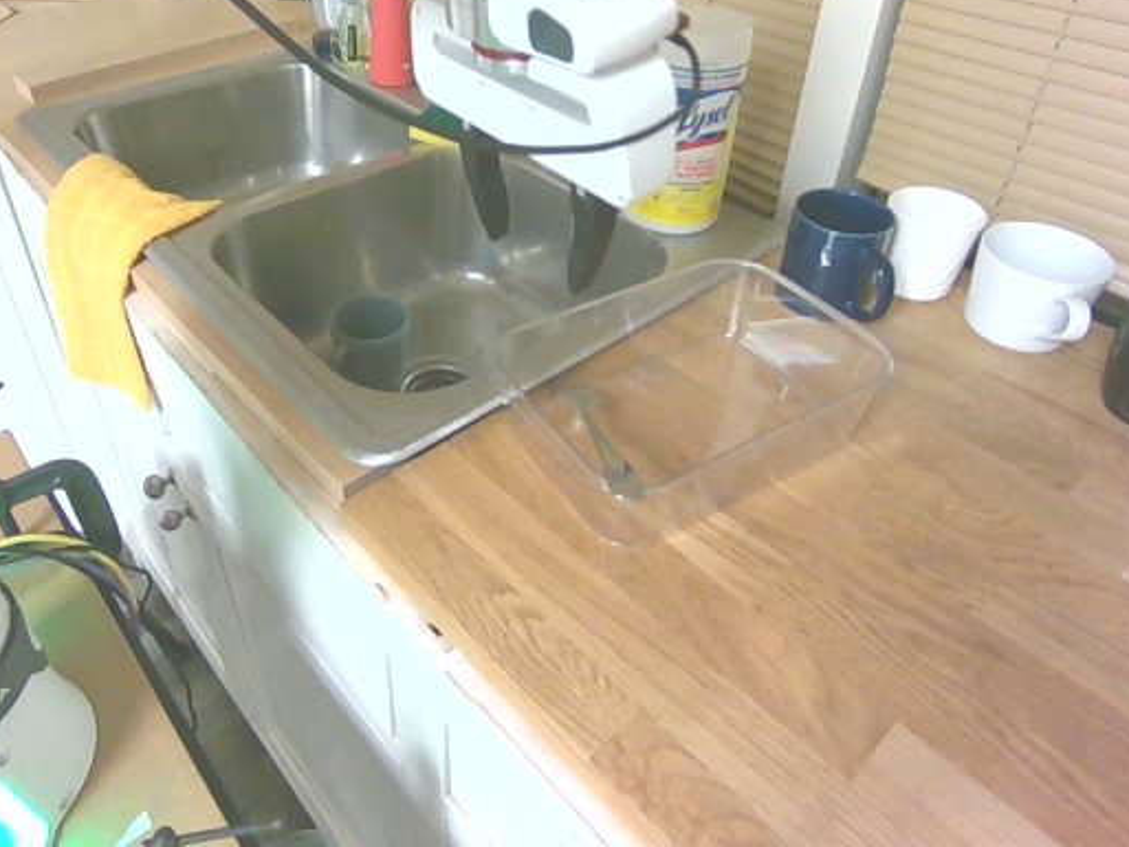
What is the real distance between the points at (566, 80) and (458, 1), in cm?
7.2
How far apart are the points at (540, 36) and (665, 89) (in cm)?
6.9
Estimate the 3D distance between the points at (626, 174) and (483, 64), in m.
0.124
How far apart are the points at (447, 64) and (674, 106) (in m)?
0.159
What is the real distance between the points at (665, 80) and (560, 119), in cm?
6.2
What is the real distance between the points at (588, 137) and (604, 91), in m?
0.040
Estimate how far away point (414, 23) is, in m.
0.549
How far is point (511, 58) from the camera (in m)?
0.470
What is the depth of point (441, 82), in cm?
55.7
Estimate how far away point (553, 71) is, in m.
0.443
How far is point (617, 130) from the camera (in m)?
0.433
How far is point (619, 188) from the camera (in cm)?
45.8
